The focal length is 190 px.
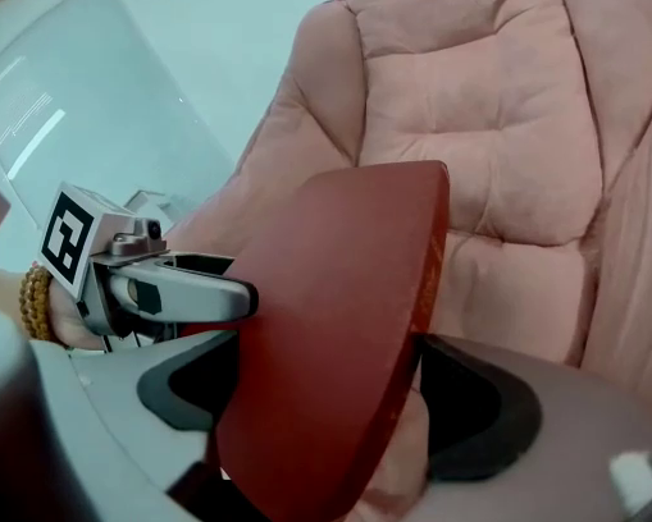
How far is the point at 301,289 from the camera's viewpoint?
0.417 feet

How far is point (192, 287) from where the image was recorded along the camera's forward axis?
9.8 cm

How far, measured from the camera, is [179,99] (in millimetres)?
718

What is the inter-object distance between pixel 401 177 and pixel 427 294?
9.8 cm

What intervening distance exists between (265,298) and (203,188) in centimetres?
118.1

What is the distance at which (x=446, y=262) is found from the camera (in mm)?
228

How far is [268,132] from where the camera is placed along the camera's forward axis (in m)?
0.31

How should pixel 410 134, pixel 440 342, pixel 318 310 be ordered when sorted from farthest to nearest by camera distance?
pixel 410 134 > pixel 318 310 > pixel 440 342

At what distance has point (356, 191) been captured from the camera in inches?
6.06

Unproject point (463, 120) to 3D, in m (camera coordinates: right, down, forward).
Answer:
(0.193, -0.195, 0.195)

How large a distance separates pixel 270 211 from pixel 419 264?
24.4 cm

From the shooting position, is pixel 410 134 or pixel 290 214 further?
pixel 410 134

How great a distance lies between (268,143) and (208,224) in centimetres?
17.9

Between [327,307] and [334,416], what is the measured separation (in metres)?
0.06

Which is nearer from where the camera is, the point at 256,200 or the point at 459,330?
the point at 459,330

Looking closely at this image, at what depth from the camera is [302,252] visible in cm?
14.3

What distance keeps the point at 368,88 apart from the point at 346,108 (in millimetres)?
59

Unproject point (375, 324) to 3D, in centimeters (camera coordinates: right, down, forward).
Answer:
(2.7, 3.5, 10.1)

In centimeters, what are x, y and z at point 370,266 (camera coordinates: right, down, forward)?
(2.7, 0.4, 11.7)

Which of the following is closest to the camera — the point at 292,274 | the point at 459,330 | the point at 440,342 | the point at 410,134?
the point at 440,342

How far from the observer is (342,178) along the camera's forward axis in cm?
17.8

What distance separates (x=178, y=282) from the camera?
97mm

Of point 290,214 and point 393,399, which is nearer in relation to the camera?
point 393,399
